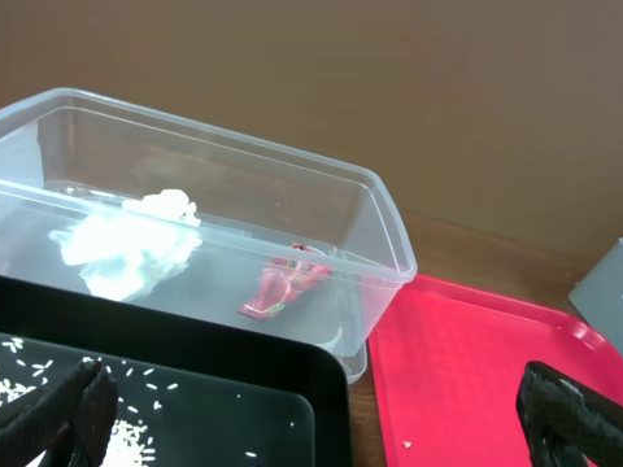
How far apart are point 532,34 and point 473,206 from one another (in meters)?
0.251

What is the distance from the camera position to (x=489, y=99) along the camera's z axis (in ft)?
1.893

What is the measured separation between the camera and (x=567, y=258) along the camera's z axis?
2.276ft

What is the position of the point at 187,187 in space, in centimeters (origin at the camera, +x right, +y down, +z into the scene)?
(-12.8, -4.7, 43.6)

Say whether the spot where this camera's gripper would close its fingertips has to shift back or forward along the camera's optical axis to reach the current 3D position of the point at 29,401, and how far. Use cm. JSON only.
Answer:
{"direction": "back", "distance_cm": 2.2}

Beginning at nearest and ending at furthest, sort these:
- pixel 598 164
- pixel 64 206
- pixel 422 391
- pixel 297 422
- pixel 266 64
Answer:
pixel 64 206 → pixel 297 422 → pixel 422 391 → pixel 266 64 → pixel 598 164

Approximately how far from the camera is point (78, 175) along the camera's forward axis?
425 millimetres

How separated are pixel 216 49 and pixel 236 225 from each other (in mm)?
241

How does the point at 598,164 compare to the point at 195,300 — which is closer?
the point at 195,300

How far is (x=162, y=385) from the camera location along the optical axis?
0.276 meters

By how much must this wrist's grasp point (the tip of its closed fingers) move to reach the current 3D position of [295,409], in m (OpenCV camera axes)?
(-0.011, 0.088, 0.195)

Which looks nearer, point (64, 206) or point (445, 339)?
point (64, 206)

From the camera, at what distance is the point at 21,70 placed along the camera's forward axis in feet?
1.767

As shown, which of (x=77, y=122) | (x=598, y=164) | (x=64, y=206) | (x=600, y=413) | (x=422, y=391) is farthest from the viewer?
(x=598, y=164)

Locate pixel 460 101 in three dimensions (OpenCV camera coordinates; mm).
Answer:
(205, -182, 578)

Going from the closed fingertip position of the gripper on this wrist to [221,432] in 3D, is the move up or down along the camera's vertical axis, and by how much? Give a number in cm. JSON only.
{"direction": "down", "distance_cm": 9.0}

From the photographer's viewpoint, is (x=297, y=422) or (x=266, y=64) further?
(x=266, y=64)

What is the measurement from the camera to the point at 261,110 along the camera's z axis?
0.576 m

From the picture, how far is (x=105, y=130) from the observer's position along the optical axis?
0.400 m

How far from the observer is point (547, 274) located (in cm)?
61.1

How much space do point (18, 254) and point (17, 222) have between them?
28 mm

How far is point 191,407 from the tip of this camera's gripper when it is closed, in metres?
0.206

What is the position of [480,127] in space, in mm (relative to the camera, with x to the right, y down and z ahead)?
(243, -151, 598)

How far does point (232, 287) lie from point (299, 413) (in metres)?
0.098

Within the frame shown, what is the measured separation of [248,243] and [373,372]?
0.158m

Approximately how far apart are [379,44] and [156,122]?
304 millimetres

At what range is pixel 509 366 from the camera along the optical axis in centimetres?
39.9
